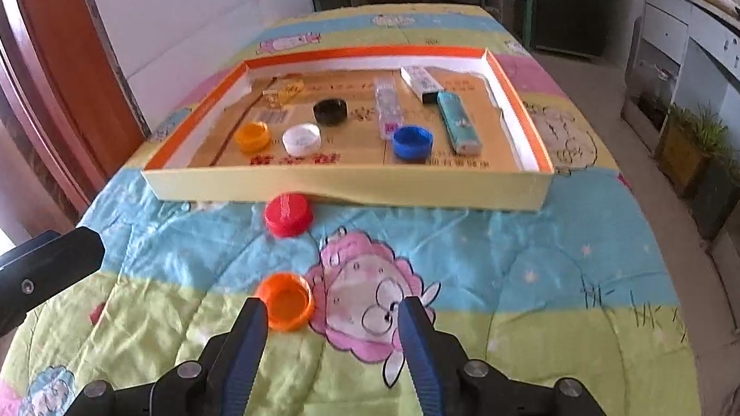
In image coordinates, is the round blue plastic cap near <412, 142> located right or left of the orange cap near <286, 294>?
Right.

Would a person carrying the red cap near <289, 215> over to the round blue plastic cap near <412, 142> have to move it toward the right or the left side of the photo?
Right.

From the red cap near <289, 215> to the shallow orange-rimmed cardboard tray near <264, 174>: what is the 3D move in camera-relative left/right, up/down and forward/back? No need to be exact.
Left: 2 centimetres / up: 3 centimetres / forward: 1 centimetre.

Would the red cap near <289, 215> turn out too wide for fingers spreading to 1.9 centimetres? Reply YES or NO.
YES.

